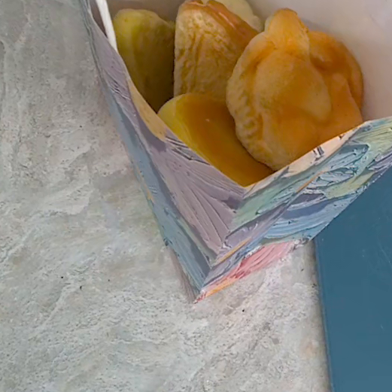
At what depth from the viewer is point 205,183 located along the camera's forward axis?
0.207 m

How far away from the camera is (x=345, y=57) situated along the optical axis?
0.956ft

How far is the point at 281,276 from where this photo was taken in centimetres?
44.3

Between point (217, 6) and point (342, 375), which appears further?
point (342, 375)

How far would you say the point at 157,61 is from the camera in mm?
347

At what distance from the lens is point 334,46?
0.959ft

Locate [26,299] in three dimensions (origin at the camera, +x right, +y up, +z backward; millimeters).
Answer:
(-122, -70, -429)

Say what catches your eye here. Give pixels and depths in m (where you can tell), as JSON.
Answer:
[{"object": "paper bag", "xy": [263, 207]}, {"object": "fake bread", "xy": [270, 96], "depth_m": 0.269}]

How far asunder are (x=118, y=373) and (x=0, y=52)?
278 mm

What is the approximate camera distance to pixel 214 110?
297 mm

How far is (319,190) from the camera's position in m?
0.269

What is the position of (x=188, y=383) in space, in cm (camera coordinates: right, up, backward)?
(-0.1, -13.3, -41.8)

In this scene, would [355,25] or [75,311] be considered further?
[75,311]

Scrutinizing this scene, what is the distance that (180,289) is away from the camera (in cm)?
43.6

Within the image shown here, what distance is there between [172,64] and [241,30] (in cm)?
6.0

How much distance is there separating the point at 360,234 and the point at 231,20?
0.235m

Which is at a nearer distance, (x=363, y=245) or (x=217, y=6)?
(x=217, y=6)

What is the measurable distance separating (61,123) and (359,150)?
314 mm
